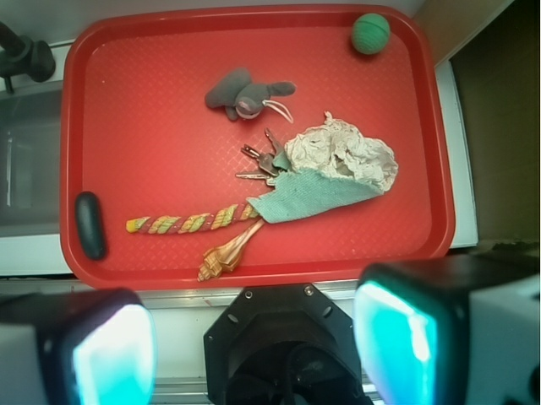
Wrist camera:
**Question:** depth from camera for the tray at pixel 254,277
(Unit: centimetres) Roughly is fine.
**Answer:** 28 centimetres

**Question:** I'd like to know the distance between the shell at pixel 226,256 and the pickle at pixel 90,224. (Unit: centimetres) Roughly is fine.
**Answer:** 14 centimetres

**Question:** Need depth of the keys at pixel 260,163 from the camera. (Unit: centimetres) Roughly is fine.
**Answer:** 30 centimetres

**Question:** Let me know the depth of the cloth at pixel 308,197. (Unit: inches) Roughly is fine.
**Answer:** 11 inches

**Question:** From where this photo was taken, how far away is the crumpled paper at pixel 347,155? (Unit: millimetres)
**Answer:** 288 millimetres

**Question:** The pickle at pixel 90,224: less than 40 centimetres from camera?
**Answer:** yes

